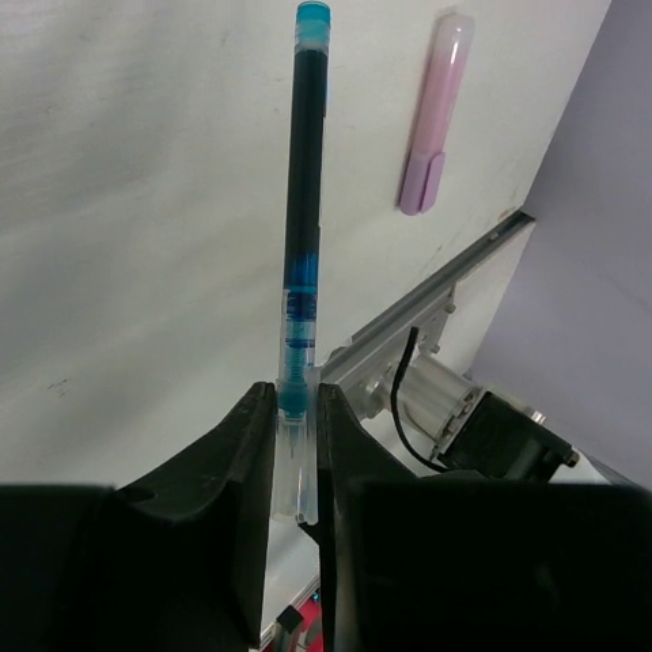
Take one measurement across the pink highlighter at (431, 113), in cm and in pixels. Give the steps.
Real span ≈ 2.0 cm
Opposite edges: (416, 110), (450, 118)
Apparent span = sqrt((450 - 416)^2 + (118 - 110)^2) = 35 px
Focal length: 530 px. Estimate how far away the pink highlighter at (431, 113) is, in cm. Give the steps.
Depth = focal length * real span / apparent span = 530 * 2.0 / 35 = 30.3 cm
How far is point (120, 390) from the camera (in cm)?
23.6
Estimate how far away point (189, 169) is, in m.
0.197
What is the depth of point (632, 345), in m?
0.646
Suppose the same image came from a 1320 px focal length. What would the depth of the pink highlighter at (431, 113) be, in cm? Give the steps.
Depth = focal length * real span / apparent span = 1320 * 2.0 / 35 = 75.4 cm
